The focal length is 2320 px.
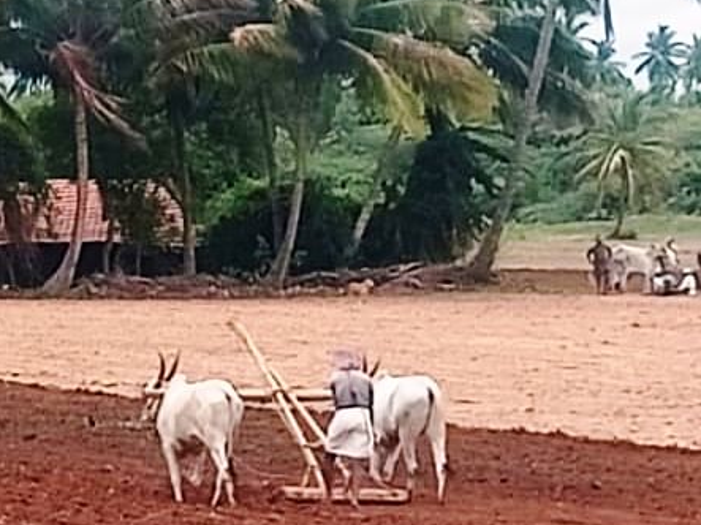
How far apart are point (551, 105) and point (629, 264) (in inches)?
288

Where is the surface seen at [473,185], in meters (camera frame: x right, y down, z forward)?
(2.59, -1.62, 49.38)

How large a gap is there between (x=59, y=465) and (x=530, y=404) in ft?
22.5

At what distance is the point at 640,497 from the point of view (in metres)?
15.1

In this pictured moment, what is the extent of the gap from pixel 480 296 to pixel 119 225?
8.20 meters

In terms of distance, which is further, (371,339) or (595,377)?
(371,339)

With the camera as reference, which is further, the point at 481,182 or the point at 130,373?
the point at 481,182

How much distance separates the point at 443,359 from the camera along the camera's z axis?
2650 cm

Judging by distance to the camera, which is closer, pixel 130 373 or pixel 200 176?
pixel 130 373

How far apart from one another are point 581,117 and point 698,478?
33.3m

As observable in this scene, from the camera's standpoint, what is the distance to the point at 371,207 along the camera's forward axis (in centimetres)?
4807

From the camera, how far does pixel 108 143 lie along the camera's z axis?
43509mm

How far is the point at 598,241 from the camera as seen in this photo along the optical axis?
44626 mm

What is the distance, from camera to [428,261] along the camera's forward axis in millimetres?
47945

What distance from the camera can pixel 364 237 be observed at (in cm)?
4852

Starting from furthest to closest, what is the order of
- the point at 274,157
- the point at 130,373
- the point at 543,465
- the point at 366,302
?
1. the point at 274,157
2. the point at 366,302
3. the point at 130,373
4. the point at 543,465

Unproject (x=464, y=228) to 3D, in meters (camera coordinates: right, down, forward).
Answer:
(2.34, -0.70, 48.27)

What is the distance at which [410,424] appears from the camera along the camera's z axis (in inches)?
578

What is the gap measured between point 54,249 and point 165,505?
33.2m

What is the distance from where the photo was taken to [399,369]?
25.2 metres

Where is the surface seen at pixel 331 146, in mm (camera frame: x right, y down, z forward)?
(-520, -3149, 63040)

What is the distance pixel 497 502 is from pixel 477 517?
103 cm

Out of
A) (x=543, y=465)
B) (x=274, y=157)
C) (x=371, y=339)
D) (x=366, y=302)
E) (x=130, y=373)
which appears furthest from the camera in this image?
(x=274, y=157)
